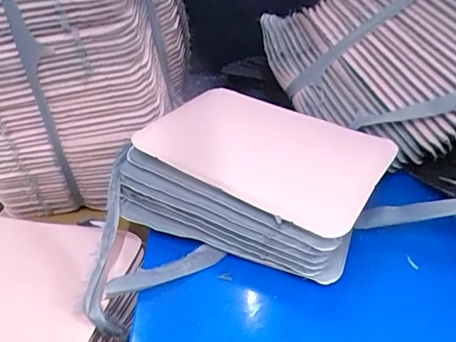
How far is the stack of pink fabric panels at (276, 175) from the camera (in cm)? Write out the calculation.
Edge pixels: (132, 140), (360, 213)
True size ≈ 34.2 cm
Size in the image = √((360 − 132)² + (213 − 140)²) = 239 px
Focal length ≈ 450 px
Distance from the camera = focal length × true size / size in the image = 450 × 34.2 / 239 = 64.4 cm
